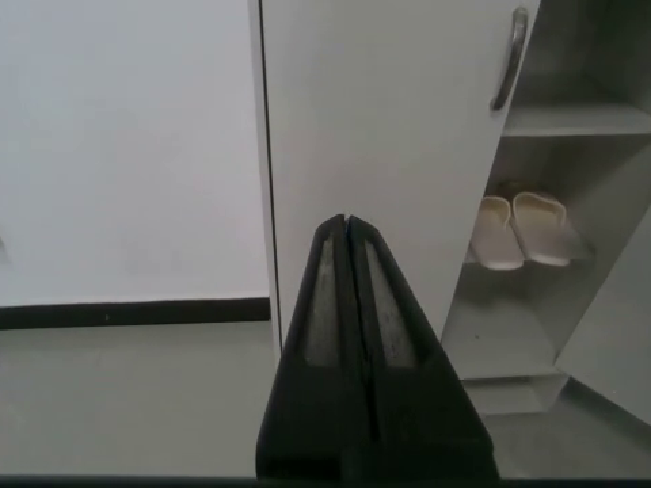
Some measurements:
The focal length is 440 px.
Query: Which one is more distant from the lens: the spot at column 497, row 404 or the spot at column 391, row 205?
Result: the spot at column 497, row 404
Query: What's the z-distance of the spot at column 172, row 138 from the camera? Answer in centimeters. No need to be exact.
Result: 69 cm
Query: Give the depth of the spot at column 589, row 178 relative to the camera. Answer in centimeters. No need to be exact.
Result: 67 cm
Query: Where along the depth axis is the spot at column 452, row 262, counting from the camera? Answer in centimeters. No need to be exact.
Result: 55 cm
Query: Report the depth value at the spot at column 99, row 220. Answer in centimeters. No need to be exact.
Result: 78 cm
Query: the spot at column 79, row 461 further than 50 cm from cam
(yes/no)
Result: yes
